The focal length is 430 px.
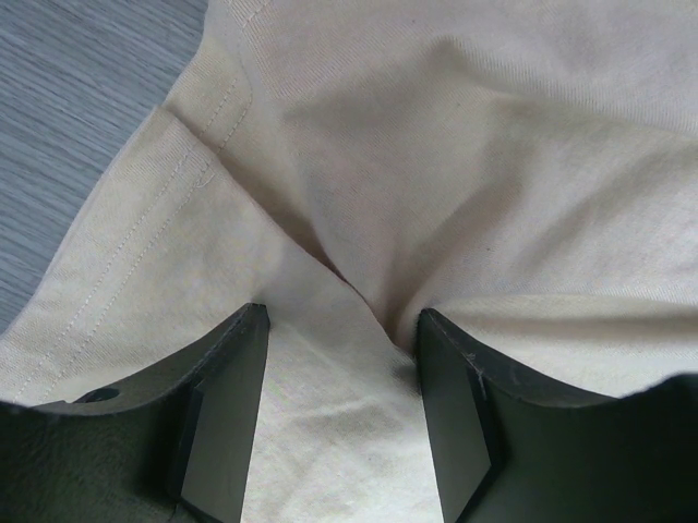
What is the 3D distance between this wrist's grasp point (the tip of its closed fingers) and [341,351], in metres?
0.012

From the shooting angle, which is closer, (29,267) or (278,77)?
(278,77)

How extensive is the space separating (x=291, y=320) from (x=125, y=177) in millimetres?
71

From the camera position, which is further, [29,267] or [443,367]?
[29,267]

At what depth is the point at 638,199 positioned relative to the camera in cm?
13.2

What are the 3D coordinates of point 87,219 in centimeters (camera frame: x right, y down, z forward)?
(-8.8, -1.5, 14.2)

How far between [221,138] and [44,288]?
0.278 feet

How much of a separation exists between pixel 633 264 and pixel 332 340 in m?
0.102

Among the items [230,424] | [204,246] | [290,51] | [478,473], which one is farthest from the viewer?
[204,246]

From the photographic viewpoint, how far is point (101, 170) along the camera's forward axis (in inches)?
5.38

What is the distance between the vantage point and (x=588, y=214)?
0.134 meters

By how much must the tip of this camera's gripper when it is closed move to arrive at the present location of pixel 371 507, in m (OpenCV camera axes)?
(0.012, 0.078, 0.019)

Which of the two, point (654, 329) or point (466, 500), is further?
point (654, 329)

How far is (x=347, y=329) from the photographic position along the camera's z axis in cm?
14.7

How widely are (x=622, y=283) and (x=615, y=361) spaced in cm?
3.1

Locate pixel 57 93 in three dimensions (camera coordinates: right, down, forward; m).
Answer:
(-0.090, -0.052, 0.129)

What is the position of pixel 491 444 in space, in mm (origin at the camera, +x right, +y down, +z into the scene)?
(24, 31, 72)

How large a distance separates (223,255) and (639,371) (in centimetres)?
15.3

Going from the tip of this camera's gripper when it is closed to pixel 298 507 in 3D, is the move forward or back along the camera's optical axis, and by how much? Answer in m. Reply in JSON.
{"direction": "forward", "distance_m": 0.020}

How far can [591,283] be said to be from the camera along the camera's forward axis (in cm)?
13.8

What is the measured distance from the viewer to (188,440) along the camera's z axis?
74 millimetres

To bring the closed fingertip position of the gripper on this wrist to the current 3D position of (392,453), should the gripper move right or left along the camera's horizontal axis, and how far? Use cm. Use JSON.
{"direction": "right", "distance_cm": 1.9}

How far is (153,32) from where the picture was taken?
0.406ft

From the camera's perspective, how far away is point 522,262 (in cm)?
13.8

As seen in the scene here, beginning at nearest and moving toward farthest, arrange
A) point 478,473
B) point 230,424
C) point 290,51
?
point 478,473 → point 230,424 → point 290,51

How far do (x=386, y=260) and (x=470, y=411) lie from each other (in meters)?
0.067

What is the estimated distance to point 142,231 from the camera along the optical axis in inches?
5.56
